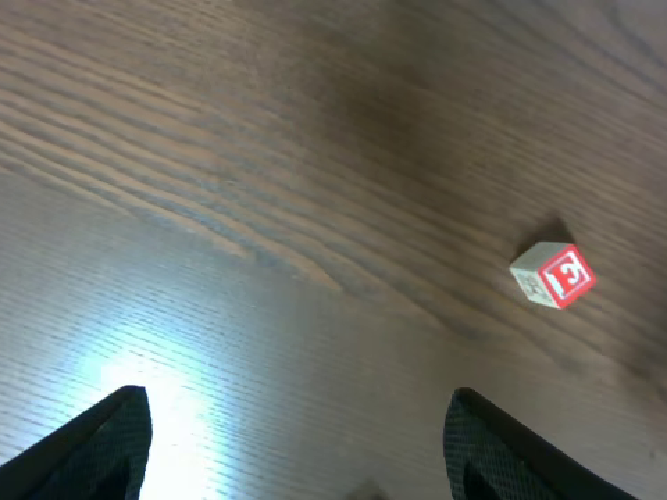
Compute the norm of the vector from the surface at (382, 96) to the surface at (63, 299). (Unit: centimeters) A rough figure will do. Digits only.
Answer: 24
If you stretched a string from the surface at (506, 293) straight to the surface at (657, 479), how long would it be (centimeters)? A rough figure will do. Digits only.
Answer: 18
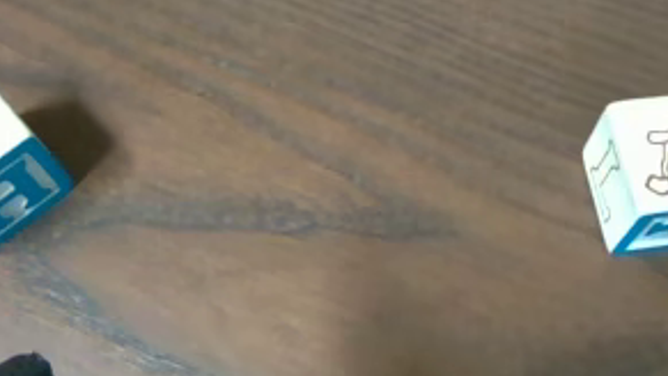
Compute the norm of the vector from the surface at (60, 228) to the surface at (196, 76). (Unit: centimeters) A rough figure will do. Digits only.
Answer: 5
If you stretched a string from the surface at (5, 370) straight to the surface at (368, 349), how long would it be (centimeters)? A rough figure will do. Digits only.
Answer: 10
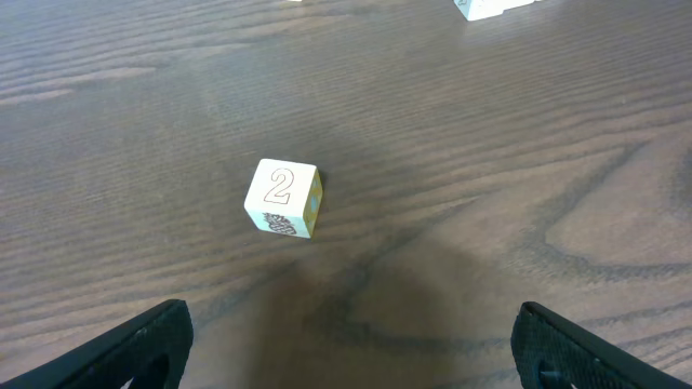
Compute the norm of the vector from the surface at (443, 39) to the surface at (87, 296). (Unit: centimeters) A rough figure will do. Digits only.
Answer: 28
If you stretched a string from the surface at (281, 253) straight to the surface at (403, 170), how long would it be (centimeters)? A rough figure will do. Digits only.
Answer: 9
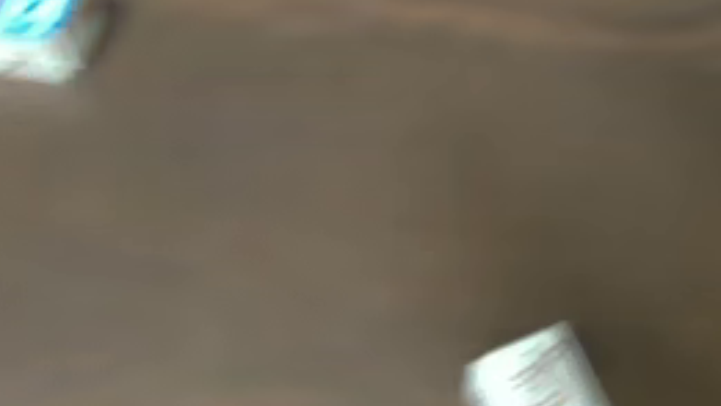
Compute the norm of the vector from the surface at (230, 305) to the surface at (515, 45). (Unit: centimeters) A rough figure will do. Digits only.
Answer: 16
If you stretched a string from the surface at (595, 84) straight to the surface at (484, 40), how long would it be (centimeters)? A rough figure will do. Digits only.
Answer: 5
